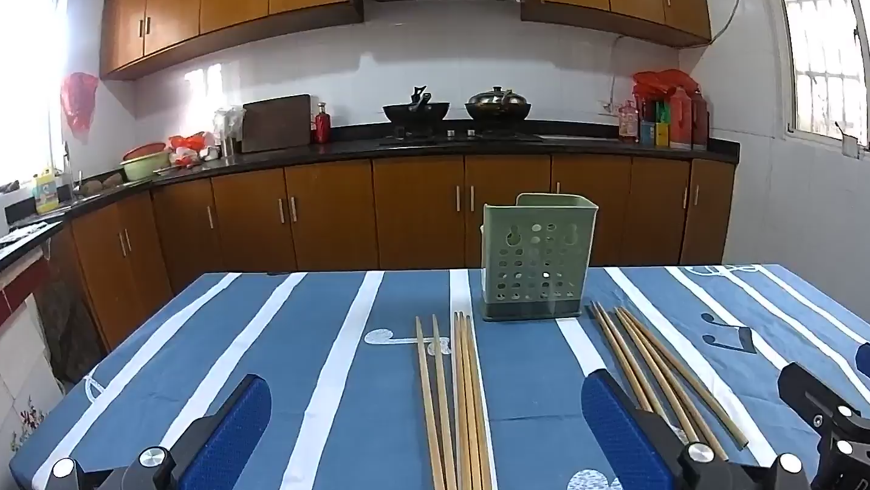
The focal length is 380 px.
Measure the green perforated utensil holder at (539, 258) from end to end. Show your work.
Real span ≈ 15.8 cm
Edges: (539, 193), (539, 318)
Span in pixels = 318 - 193 = 125 px
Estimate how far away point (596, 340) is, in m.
0.399
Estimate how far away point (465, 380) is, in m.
0.345
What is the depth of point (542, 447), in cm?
26.4
